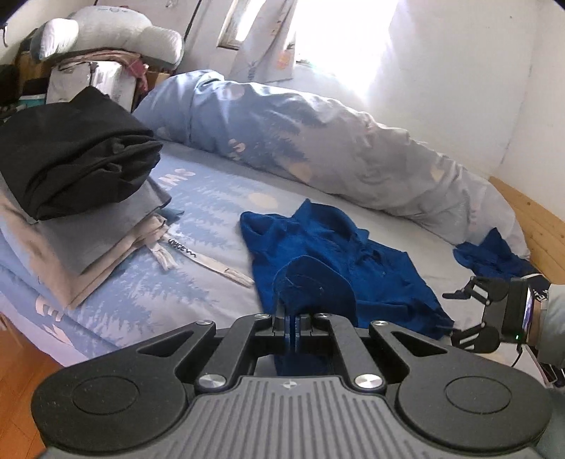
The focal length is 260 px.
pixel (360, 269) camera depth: 19.4 in
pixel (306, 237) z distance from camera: 20.5 in
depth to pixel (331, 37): 45.5 in
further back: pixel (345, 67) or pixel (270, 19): pixel (345, 67)
